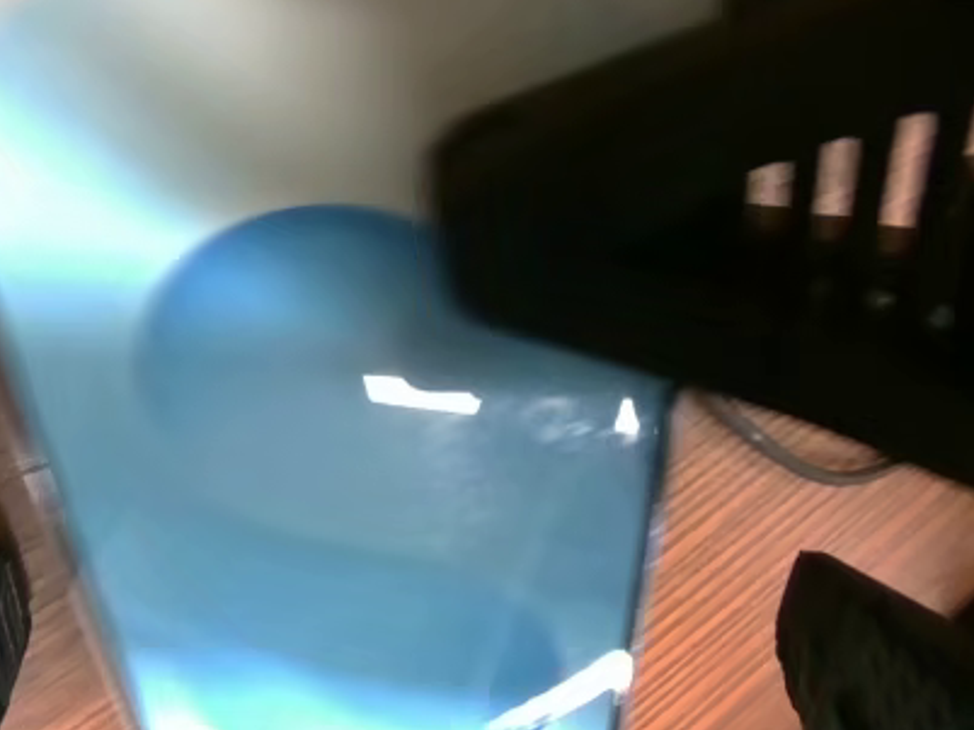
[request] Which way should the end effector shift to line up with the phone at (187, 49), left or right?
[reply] left
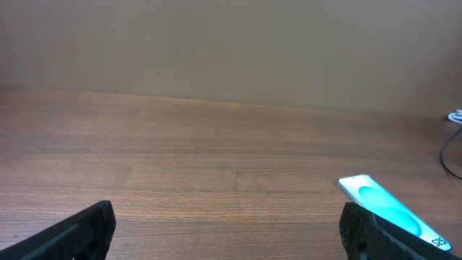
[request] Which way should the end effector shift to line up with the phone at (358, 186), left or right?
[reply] right
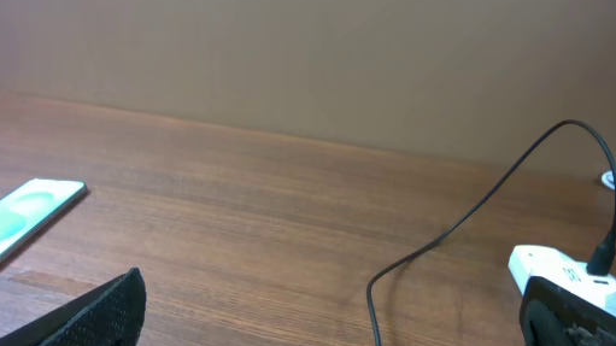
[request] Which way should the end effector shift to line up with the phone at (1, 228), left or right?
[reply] left
